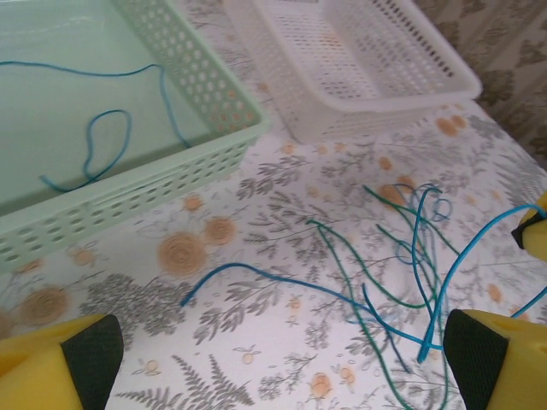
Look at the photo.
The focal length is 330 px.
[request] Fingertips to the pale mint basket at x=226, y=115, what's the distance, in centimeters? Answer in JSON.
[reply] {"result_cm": 27.6}
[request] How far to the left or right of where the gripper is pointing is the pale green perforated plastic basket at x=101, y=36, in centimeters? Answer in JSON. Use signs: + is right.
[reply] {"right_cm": -21.2}
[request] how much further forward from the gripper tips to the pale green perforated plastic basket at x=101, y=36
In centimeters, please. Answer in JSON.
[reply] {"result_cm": 37.0}
